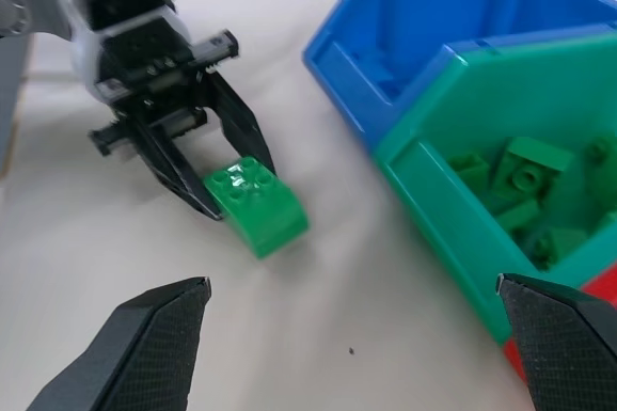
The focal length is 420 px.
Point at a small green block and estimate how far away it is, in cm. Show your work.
Location: (532, 164)
Edges: (519, 199), (544, 143)
Size in pixels = √((544 - 519)² + (199 - 143)²) = 61 px
True size ≈ 3.2 cm
Depth = focal length × true size / size in pixels = 420 × 3.2 / 61 = 22.0 cm
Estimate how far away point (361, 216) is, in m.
0.24
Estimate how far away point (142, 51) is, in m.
0.21
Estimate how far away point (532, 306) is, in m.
0.09
